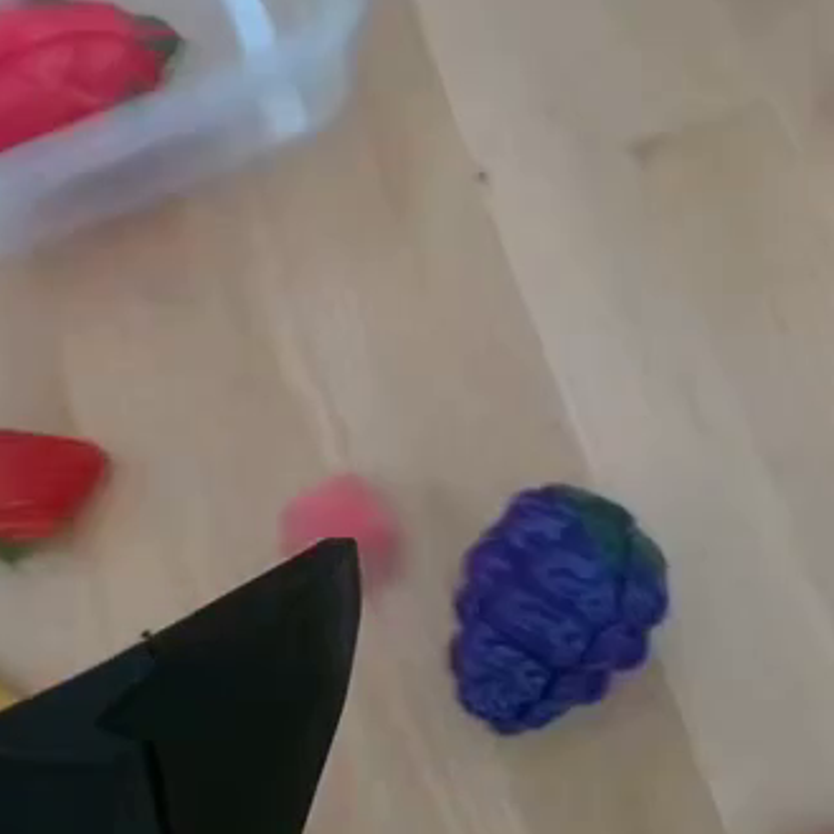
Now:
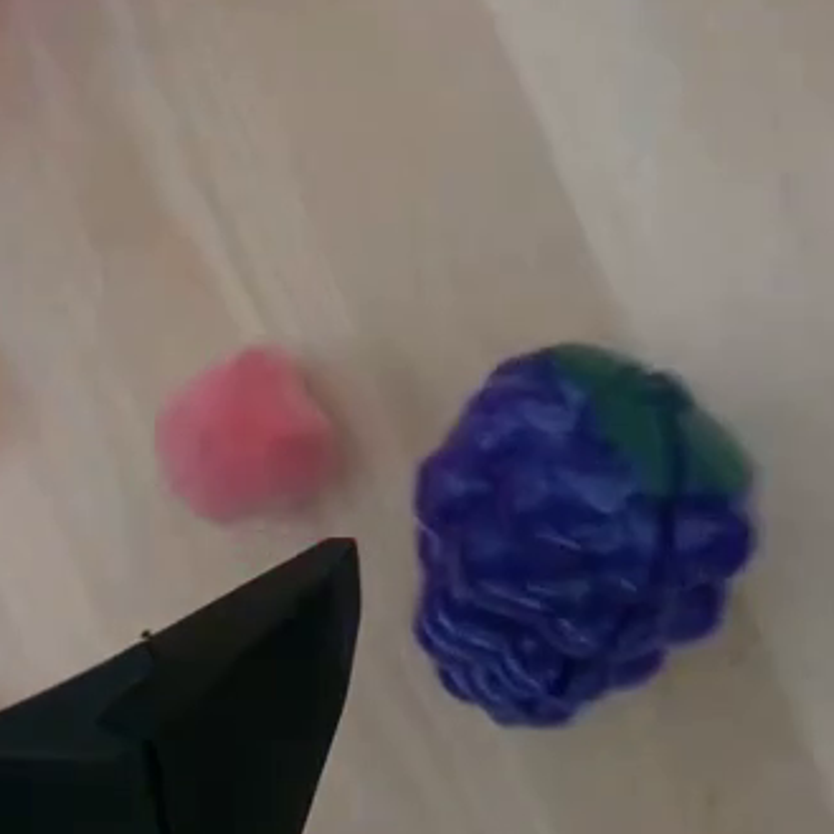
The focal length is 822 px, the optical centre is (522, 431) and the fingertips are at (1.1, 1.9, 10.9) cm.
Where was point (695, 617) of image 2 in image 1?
[632, 651]
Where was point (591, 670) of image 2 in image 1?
[571, 674]
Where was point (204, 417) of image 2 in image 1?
[310, 514]
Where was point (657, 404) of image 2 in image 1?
[616, 520]
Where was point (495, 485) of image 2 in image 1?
[516, 563]
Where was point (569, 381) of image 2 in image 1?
[563, 504]
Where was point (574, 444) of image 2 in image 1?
[568, 540]
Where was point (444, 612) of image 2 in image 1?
[477, 641]
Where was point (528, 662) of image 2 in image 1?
[528, 674]
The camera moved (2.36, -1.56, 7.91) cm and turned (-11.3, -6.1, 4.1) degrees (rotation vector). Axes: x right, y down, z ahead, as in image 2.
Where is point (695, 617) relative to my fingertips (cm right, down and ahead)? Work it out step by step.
Same point in image 1: (632, 651)
Lens distortion: small
Corrected for the turn = (632, 651) rotated by (11.3, 6.1, -4.1) degrees = (728, 475)
Parallax in y = 475 - 617 = -142 px
Pixels from centre = 475 - 431 = 44 px
Depth = (focal length * move down - pixels from centre * move ahead) / parallax = (822 * (-1.56) - 44 * 7.91) / (-142) = (-1282.32 - 348.04) / (-142) = -1630.36 / (-142) = 11.5 cm
Right of the camera = (x - centre x) * depth / focal length = (695 - 522) * 11.5 / 822 = 2.4 cm
Down from the camera = (y - centre y) * depth / focal length = (617 - 431) * 11.5 / 822 = 2.6 cm
From the fingertips = (right, down, depth) - fingertips = (2.4, 2.6, 11.5) - (1.1, 1.9, 10.9) = (1.3, 0.7, 0.6) cm
Is that point where the fingertips would close? yes
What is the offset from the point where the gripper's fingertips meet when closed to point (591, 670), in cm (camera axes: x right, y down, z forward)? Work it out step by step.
Same point in image 1: (571, 674)
Lens distortion: small
Corrected for the turn = (571, 674) rotated by (11.3, 6.1, -4.1) degrees = (668, 500)
Parallax in y = 500 - 670 = -170 px
Pixels from centre = 500 - 431 = 69 px
Depth = (focal length * move down - pixels from centre * move ahead) / parallax = (822 * (-1.56) - 69 * 7.91) / (-170) = (-1282.32 - 545.79) / (-170) = -1828.11 / (-170) = 10.8 cm
Right of the camera = (x - centre x) * depth / focal length = (591 - 522) * 10.8 / 822 = 0.9 cm
Down from the camera = (y - centre y) * depth / focal length = (670 - 431) * 10.8 / 822 = 3.1 cm
From the fingertips = (right, down, depth) - fingertips = (0.9, 3.1, 10.8) - (1.1, 1.9, 10.9) = (-0.2, 1.2, -0.1) cm
Is that point where the fingertips would close? maybe
